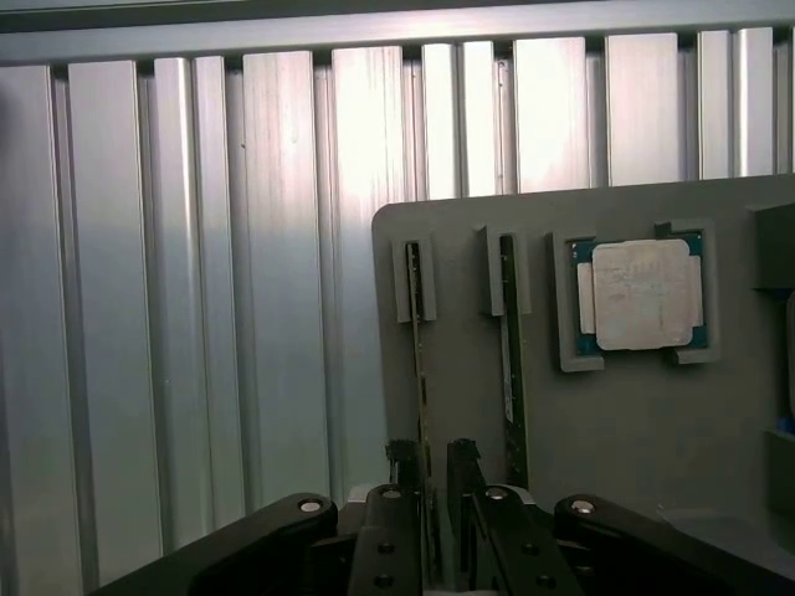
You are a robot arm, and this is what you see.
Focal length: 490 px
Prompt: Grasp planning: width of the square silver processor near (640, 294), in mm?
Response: 40 millimeters.

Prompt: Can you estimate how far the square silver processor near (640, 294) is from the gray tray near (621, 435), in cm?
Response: 6.2 centimeters.

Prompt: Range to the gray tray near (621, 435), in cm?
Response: 20.8 centimeters.

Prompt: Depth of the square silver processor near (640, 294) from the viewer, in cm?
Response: 19.2 centimeters.

